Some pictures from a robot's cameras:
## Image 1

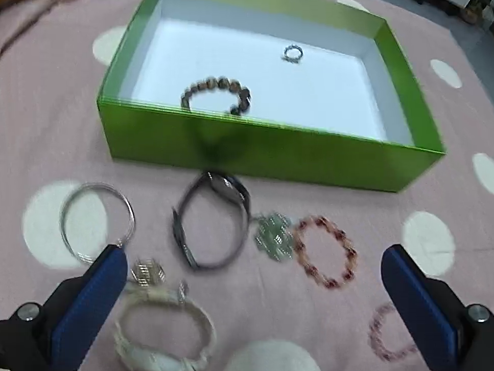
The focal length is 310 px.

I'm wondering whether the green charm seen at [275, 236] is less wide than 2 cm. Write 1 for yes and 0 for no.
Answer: 0
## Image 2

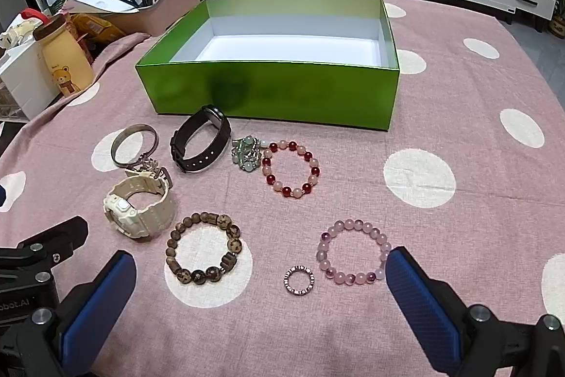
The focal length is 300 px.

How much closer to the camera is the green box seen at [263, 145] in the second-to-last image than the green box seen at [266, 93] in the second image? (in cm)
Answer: 6.9 cm.
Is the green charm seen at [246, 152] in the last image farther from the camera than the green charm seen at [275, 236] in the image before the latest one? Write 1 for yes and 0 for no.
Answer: 1
